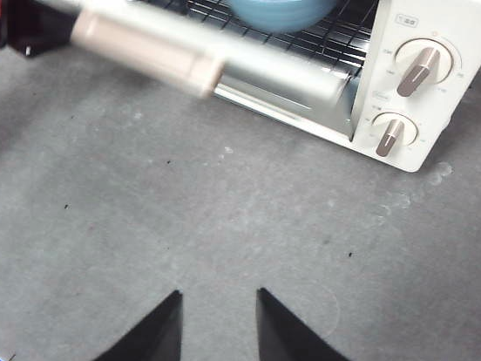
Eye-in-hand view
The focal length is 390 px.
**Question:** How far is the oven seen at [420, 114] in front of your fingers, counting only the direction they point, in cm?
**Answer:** ~20.2 cm

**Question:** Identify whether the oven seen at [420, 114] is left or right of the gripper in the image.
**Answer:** right

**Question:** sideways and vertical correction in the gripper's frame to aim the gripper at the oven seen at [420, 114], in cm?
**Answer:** right 15.4 cm, up 3.0 cm

